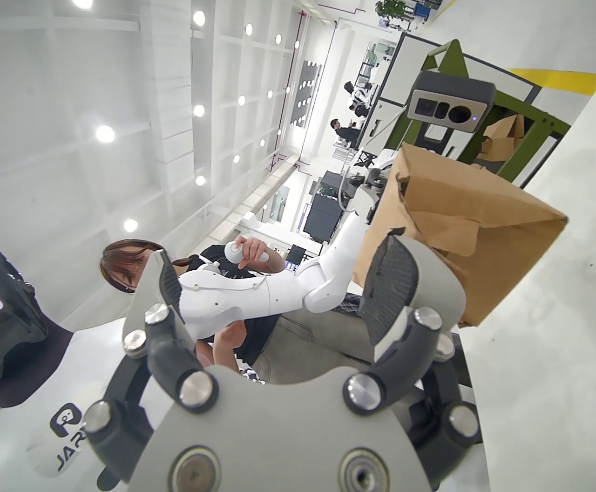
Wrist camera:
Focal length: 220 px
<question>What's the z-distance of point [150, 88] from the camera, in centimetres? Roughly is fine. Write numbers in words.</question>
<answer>three hundred eighteen centimetres</answer>
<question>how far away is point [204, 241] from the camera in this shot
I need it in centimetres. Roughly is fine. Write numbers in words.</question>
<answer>five hundred seven centimetres</answer>
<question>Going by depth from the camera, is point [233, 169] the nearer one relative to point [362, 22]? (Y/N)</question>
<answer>N</answer>
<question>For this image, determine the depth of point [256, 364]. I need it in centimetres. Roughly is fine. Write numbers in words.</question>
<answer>sixty-two centimetres</answer>
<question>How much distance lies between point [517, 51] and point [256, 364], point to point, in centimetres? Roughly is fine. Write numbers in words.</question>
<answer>two hundred thirteen centimetres</answer>
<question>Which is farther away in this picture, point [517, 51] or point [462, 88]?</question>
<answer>point [517, 51]</answer>
